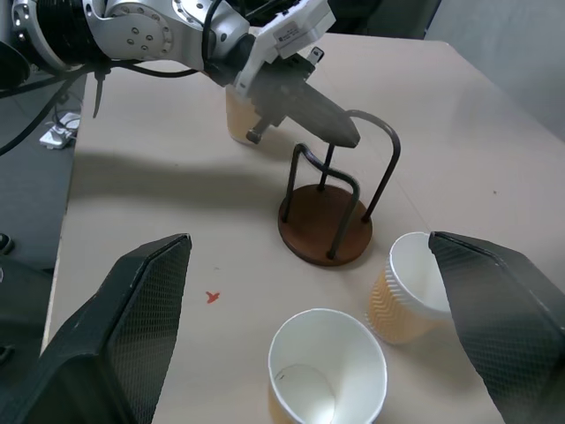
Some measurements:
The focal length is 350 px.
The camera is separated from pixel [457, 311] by 0.088 meters.
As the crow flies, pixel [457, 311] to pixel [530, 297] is 0.024 meters.
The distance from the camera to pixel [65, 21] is 0.279 meters.
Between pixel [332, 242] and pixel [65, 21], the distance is 0.308 meters.
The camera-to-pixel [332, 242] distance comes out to 0.367 meters.
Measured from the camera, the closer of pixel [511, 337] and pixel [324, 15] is pixel [511, 337].
